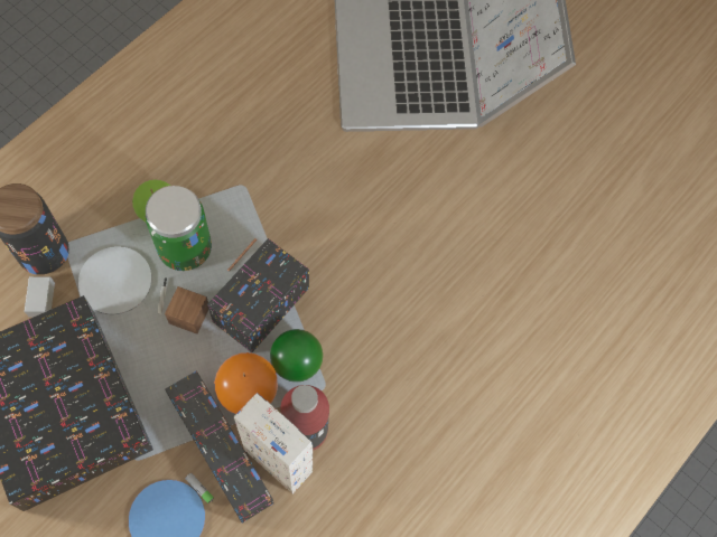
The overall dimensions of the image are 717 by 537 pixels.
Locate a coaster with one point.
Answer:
(114,280)

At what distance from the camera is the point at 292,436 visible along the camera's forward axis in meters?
1.056

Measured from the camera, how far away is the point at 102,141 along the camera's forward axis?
139.7 cm

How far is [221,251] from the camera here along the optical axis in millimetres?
1337

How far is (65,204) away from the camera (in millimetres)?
1355

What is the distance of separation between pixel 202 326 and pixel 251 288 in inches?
4.11

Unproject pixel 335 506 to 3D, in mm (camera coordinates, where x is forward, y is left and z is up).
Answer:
(1210, 29, -304)

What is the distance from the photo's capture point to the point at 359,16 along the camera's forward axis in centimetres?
148.9

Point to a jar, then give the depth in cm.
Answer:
[178,227], 121.2 cm

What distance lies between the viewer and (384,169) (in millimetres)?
1400

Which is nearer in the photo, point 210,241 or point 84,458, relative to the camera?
point 84,458

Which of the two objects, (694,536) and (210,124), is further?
(694,536)

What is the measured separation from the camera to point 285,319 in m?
1.302

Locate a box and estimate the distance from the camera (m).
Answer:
(259, 295), 1.237 m

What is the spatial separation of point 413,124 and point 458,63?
13.2 cm

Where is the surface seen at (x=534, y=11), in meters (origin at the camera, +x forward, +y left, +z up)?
(1.362, -0.254, 0.370)

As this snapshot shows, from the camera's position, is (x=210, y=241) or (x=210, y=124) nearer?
(x=210, y=241)

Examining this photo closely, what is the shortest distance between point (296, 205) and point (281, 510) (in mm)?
433

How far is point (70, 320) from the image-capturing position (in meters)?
1.223

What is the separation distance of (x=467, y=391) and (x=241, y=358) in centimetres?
30.8
